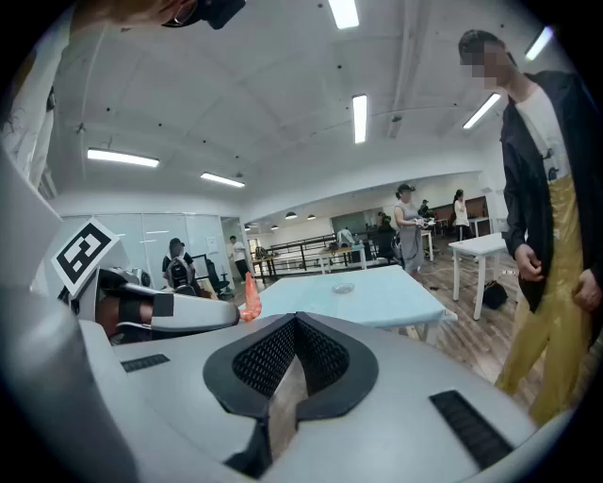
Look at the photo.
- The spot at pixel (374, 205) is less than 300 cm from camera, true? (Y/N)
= N
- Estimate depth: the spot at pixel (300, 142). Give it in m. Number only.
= 3.234
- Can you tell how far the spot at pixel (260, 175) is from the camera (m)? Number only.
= 4.386
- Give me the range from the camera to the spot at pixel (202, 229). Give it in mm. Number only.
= 3278
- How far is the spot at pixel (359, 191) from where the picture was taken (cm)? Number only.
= 354.0
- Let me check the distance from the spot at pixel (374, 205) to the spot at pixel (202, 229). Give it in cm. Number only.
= 602.8
